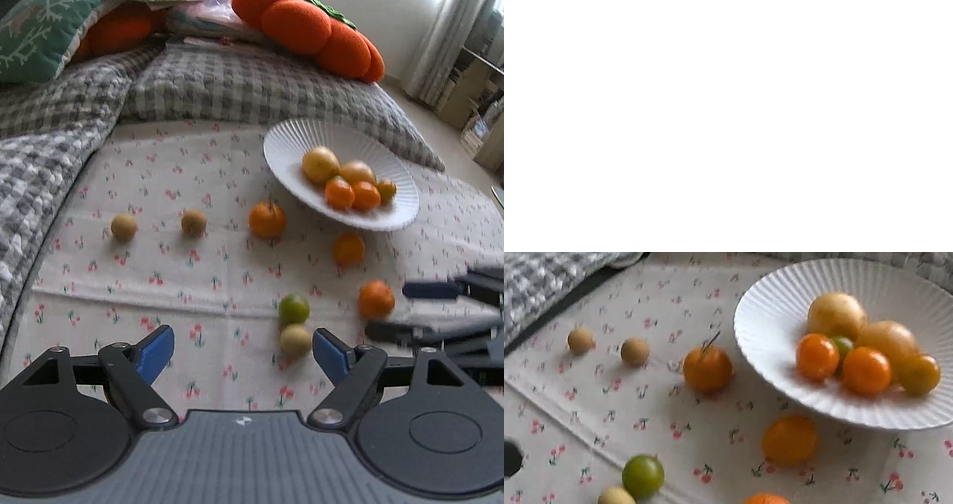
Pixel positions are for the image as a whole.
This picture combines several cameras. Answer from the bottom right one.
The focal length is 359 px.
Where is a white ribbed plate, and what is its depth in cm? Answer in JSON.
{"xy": [947, 300], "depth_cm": 25.7}
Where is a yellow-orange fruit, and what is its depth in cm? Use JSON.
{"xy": [789, 441], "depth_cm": 22.2}
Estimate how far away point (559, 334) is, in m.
0.373
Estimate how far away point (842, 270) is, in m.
0.309
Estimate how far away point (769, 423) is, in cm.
25.8
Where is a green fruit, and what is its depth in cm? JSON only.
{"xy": [642, 476], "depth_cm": 22.4}
